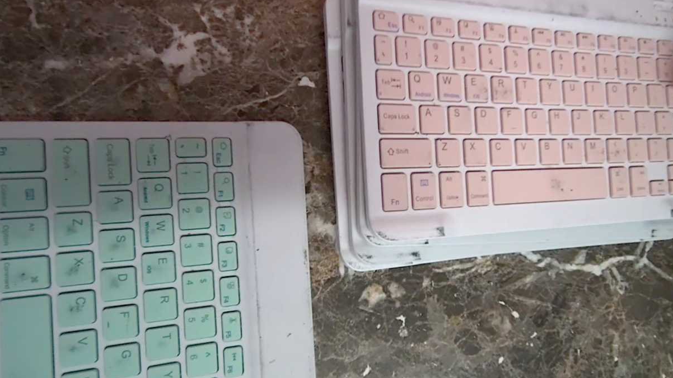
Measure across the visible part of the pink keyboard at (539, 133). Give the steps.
Physical span ≈ 10.0 cm
Edges: (534, 26), (543, 202)
Apparent span = √((543 - 534)² + (202 - 26)²) = 176 px
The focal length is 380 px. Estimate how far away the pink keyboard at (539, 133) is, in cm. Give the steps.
Distance = focal length · physical span / apparent span = 380 · 10.0 / 176 = 21.6 cm
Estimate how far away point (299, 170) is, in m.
0.205
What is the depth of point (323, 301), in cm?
21.4
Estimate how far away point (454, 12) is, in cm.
21.2
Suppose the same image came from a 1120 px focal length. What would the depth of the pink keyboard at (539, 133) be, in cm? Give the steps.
Distance = focal length · physical span / apparent span = 1120 · 10.0 / 176 = 63.6 cm
